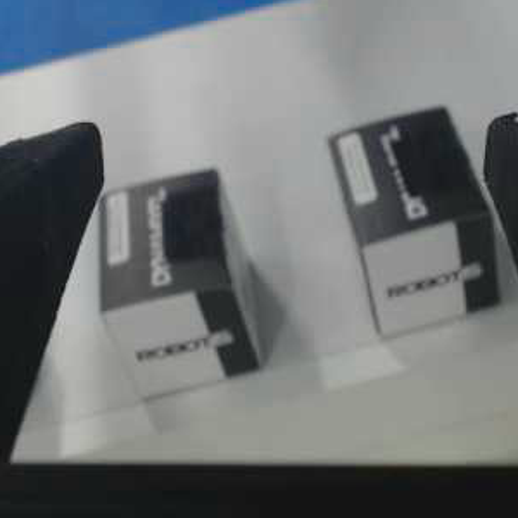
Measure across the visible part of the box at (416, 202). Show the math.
Real size: about 7.8 cm
Opposite edges: (394, 118), (446, 318)
Size in pixels = sqrt((446 - 394)^2 + (318 - 118)^2) = 207 px
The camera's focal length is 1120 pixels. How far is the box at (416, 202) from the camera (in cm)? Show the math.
Distance from the camera = focal length * real size / size in pixels = 1120 * 7.8 / 207 = 42.2 cm
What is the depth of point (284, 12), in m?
0.581
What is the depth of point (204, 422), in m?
0.415
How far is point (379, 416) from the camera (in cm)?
40.3
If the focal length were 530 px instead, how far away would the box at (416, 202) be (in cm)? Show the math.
Distance from the camera = focal length * real size / size in pixels = 530 * 7.8 / 207 = 20.0 cm
